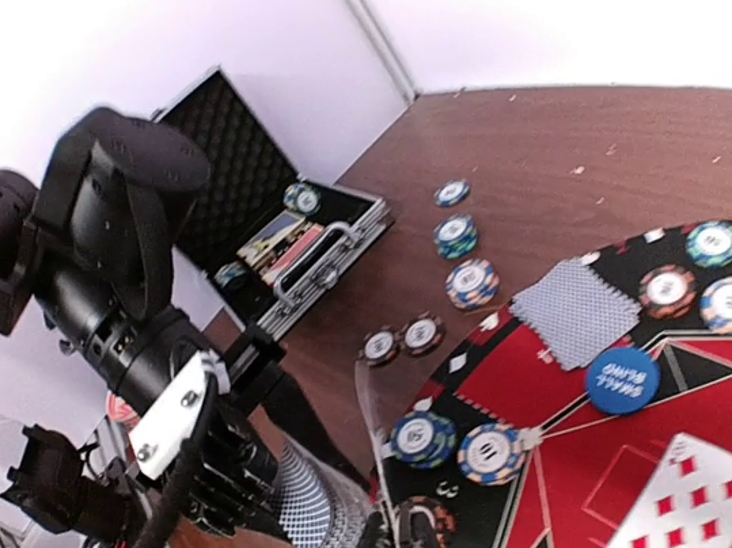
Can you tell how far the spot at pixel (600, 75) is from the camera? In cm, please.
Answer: Roughly 50.5 centimetres.
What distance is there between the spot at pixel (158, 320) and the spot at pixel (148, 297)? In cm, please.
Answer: About 3.0 centimetres.
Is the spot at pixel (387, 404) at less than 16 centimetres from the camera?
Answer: no
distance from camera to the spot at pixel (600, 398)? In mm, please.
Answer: About 255 millimetres.
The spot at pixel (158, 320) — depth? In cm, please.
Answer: That's 20.9 centimetres.
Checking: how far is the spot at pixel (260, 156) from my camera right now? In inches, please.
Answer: Somewhere near 24.3 inches.
